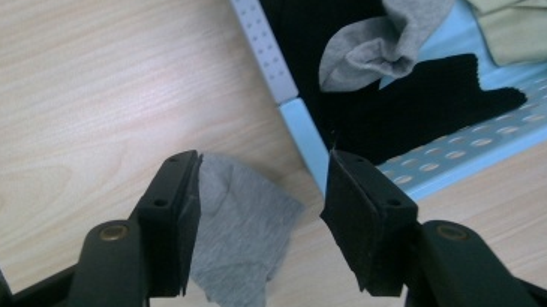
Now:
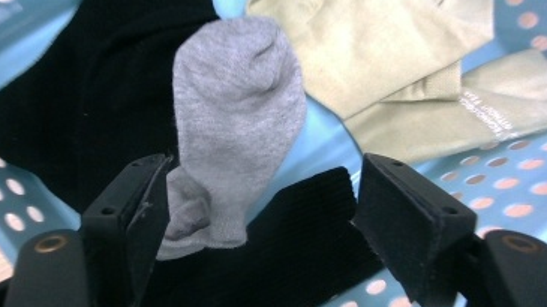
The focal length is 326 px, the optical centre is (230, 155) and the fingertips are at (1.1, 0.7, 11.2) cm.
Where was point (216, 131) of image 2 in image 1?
out of view
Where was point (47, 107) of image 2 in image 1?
out of view
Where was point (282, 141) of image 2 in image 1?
[439, 14]
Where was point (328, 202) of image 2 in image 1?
[457, 77]
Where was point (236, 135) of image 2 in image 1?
out of view
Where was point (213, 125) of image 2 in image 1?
out of view
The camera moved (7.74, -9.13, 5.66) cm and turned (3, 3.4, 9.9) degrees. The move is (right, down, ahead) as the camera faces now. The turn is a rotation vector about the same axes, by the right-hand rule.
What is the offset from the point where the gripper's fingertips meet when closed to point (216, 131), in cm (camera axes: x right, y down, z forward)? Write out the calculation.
Same point in image 1: out of view, so can't triangulate
Depth by eye: about 13.6 cm
Right of the camera = (x - centre x) * depth / focal length = (216 - 230) * 13.6 / 326 = -0.6 cm
Down from the camera = (y - centre y) * depth / focal length = (131 - 155) * 13.6 / 326 = -1.0 cm
Offset = (right, down, depth) - fingertips = (-0.6, -1.0, 13.6) - (1.1, 0.7, 11.2) = (-1.7, -1.7, 2.4) cm
Would the fingertips close on that exact spot? no
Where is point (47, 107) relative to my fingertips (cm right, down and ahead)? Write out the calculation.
Same point in image 1: out of view, so can't triangulate
Depth by eye: about 14.1 cm
Right of the camera = (x - centre x) * depth / focal length = (47 - 230) * 14.1 / 326 = -7.9 cm
Down from the camera = (y - centre y) * depth / focal length = (107 - 155) * 14.1 / 326 = -2.1 cm
Offset = (right, down, depth) - fingertips = (-7.9, -2.1, 14.1) - (1.1, 0.7, 11.2) = (-9.0, -2.8, 2.9) cm
Would the fingertips close on that exact spot? no
